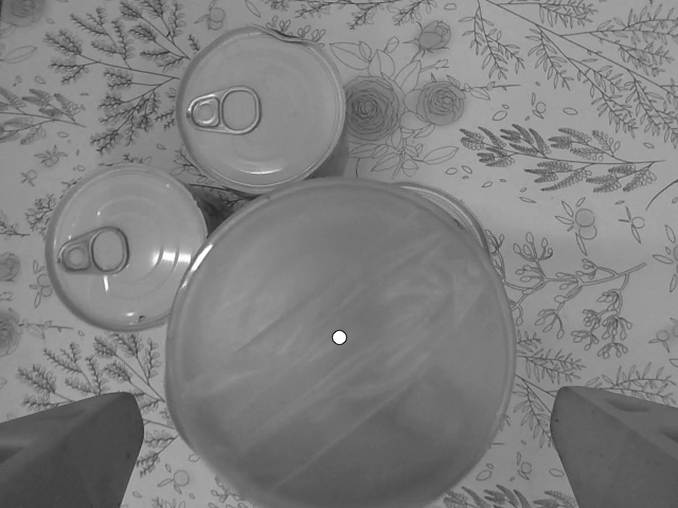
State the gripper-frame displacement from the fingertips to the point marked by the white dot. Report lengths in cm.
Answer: 0.2 cm left, 1.9 cm up and 0.2 cm forward in the hand's frame.
